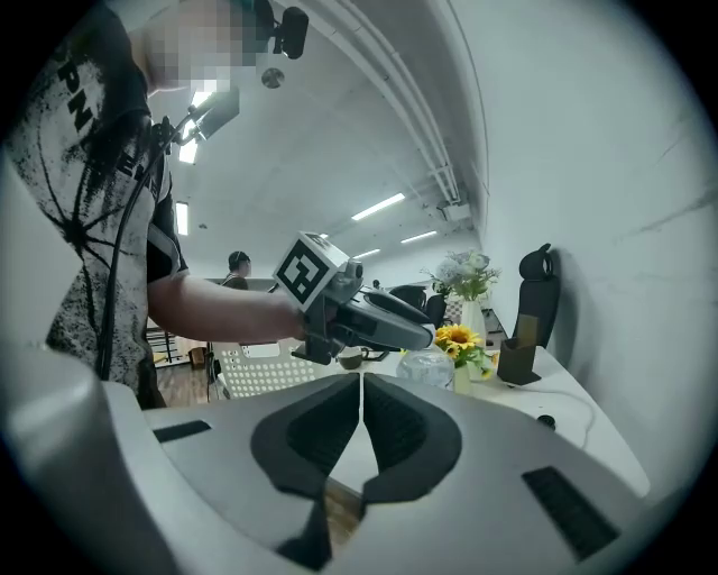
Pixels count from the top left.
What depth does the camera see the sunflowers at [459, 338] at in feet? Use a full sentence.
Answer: From the lens, the sunflowers at [459, 338] are about 1.2 feet away.
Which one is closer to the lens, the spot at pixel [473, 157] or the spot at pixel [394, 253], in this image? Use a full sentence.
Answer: For the spot at pixel [473, 157] versus the spot at pixel [394, 253], closer to the camera is the spot at pixel [473, 157].
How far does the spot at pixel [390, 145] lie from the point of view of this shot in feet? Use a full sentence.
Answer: From the look of it, the spot at pixel [390, 145] is 7.9 feet from the camera.
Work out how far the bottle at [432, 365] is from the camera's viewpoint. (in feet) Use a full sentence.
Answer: The bottle at [432, 365] has a depth from the camera of 0.6 feet.
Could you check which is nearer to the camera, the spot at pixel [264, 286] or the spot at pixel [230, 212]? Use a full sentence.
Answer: Comparing how far the spot at pixel [264, 286] and the spot at pixel [230, 212] are from the camera, the nearer is the spot at pixel [230, 212].
